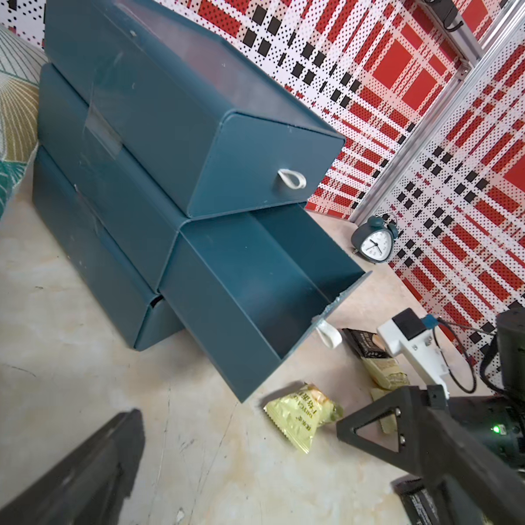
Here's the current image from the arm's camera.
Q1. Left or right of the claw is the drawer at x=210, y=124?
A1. Hmm, left.

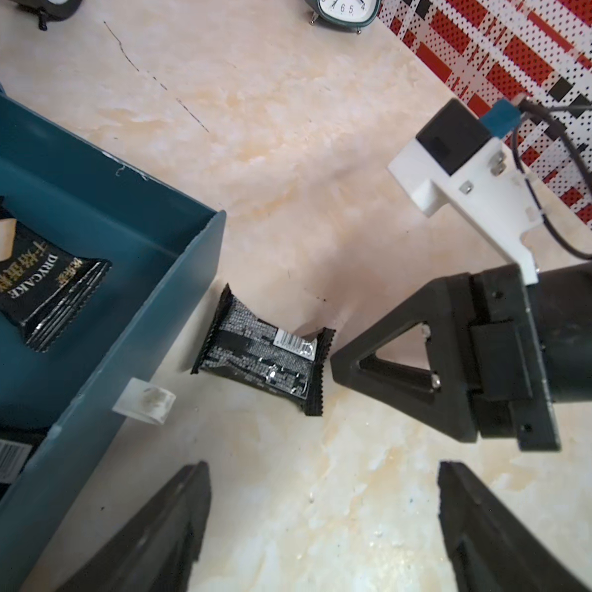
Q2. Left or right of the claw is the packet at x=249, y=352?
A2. Hmm, left.

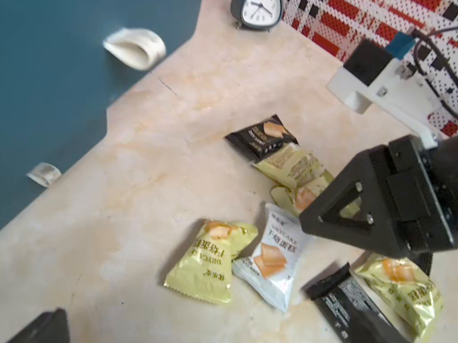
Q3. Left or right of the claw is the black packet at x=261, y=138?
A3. Hmm, right.

